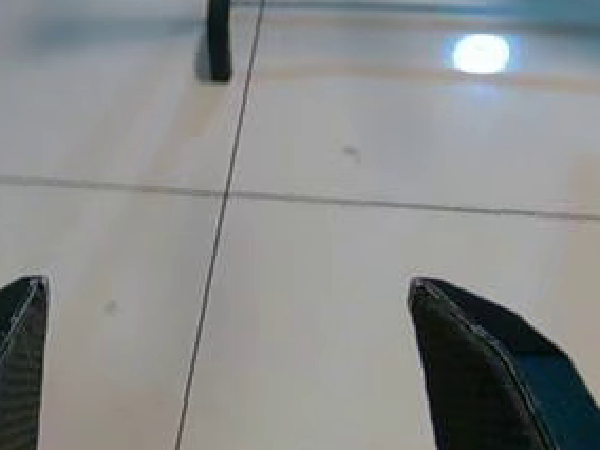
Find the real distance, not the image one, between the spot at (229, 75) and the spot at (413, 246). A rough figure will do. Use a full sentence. The 3D distance between the spot at (229, 75) and the spot at (413, 246) comes to 310 mm.
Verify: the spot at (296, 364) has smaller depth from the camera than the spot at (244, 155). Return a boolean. True
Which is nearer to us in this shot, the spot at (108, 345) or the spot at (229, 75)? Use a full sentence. In this photo, of the spot at (108, 345) and the spot at (229, 75), the one closer to the camera is the spot at (108, 345).
